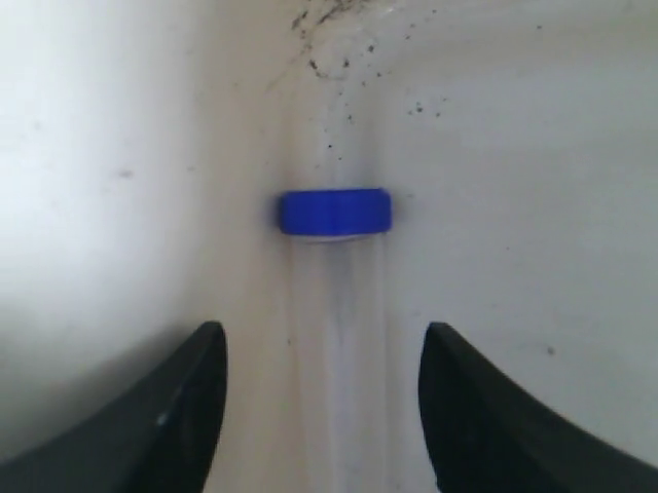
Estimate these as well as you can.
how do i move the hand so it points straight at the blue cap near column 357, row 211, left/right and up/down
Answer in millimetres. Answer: right 9 mm, then up 29 mm
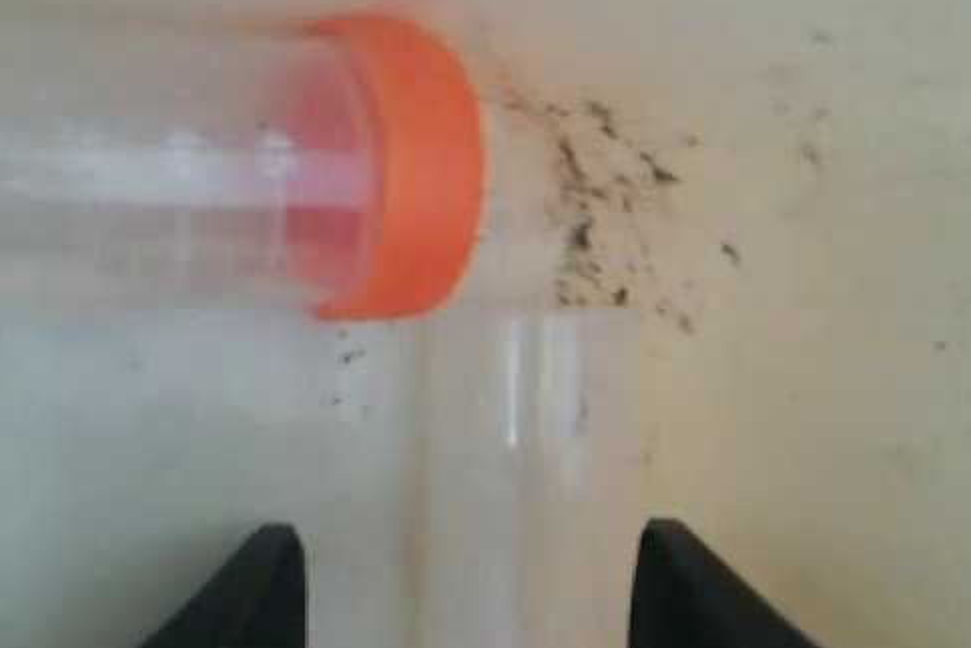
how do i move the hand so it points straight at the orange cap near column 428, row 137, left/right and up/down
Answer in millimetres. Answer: left 5 mm, then up 54 mm
